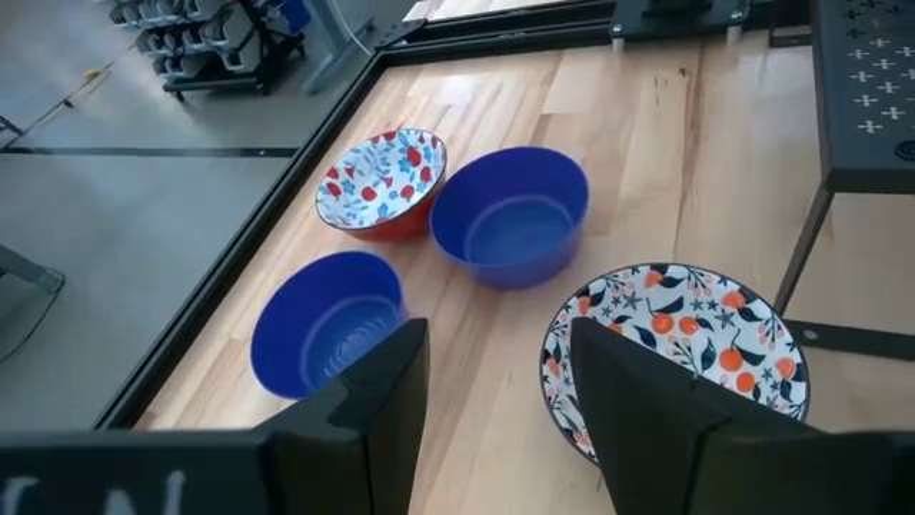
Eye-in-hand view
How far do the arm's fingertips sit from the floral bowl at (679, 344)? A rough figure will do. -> 20 centimeters
